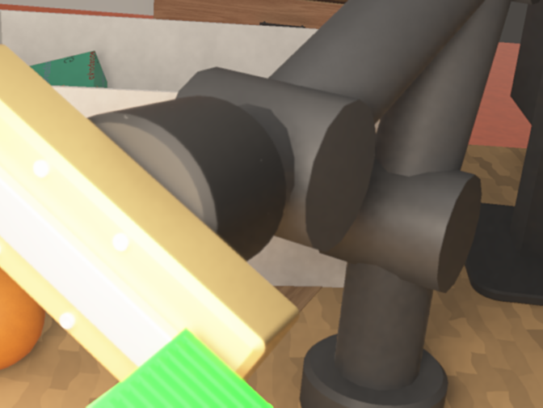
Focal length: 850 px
In this picture, how far from the camera is point (x=305, y=243) (millimeters)? Answer in a sentence.
In this image, the depth of point (x=305, y=243) is roughly 395 millimetres.
In this picture, how far from the camera is point (x=206, y=48) (millimeters)? Answer in a sentence.
In this image, the depth of point (x=206, y=48) is roughly 948 millimetres.
In this picture, how far from the camera is point (x=419, y=39) (millimeters)? Answer in a sentence.
In this image, the depth of point (x=419, y=39) is roughly 450 millimetres.
In this picture, how far from the camera is point (x=6, y=353) (millimeters)? Answer in a sentence.
In this image, the depth of point (x=6, y=353) is roughly 564 millimetres.
In this picture, how far from the camera is point (x=486, y=164) (millimeters)? Answer in a sentence.
In this image, the depth of point (x=486, y=164) is roughly 1101 millimetres.
In this picture, how far from the camera is point (x=6, y=297) (millimeters)? Answer in a sentence.
In this image, the depth of point (x=6, y=297) is roughly 560 millimetres.
How far is point (x=283, y=254) from where the picture was taken (millimeters)? Answer in a sentence.
From where the picture was taken, point (x=283, y=254) is about 728 millimetres away.
